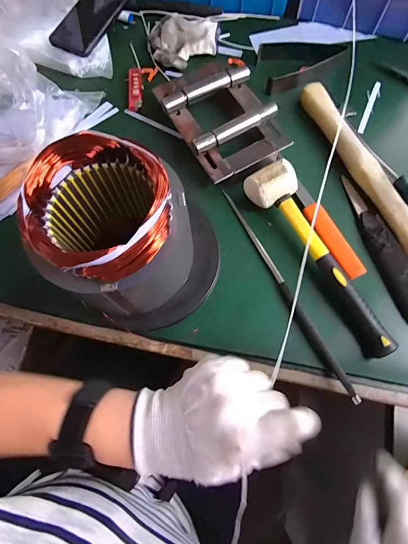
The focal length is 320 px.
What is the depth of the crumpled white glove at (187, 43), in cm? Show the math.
Edges: (148, 42), (217, 42)
True span: about 11.8 cm
Apparent span = 217 - 148 = 69 px
Distance from the camera = focal length * true span / apparent span = 320 * 11.8 / 69 = 54.7 cm
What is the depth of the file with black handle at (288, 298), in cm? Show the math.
Edges: (222, 192), (359, 404)
True span: about 33.4 cm
Apparent span = sqrt((359 - 222)^2 + (404 - 192)^2) = 252 px
Distance from the camera = focal length * true span / apparent span = 320 * 33.4 / 252 = 42.4 cm
